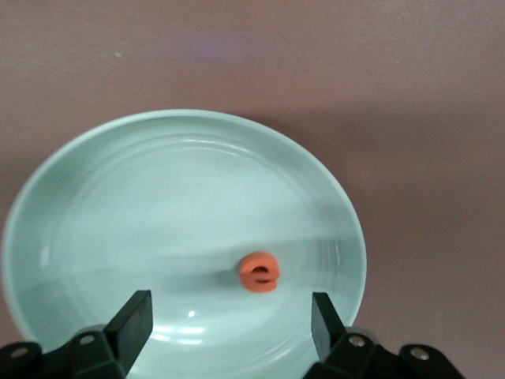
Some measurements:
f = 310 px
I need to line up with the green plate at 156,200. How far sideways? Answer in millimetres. Left by 46mm.
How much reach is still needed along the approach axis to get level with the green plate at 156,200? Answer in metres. Around 0.020m.
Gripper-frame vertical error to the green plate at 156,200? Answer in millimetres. Up by 52mm.
